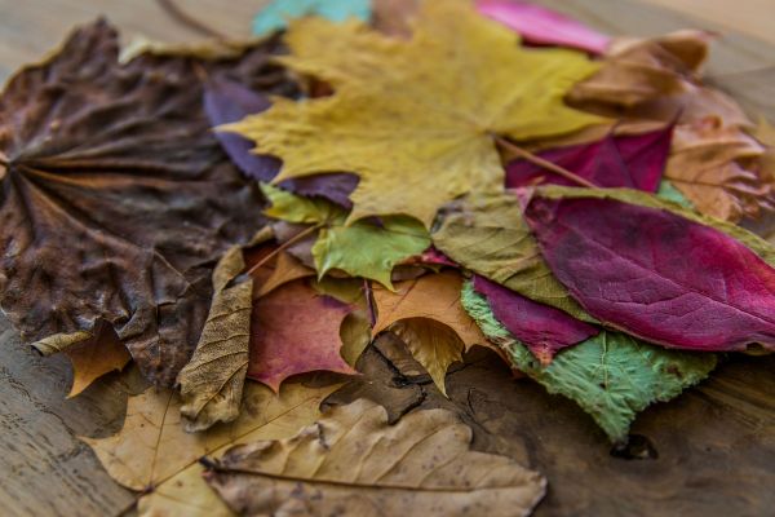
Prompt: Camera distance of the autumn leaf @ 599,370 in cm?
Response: 27.7 centimetres

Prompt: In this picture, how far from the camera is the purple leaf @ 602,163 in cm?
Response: 33.4 centimetres

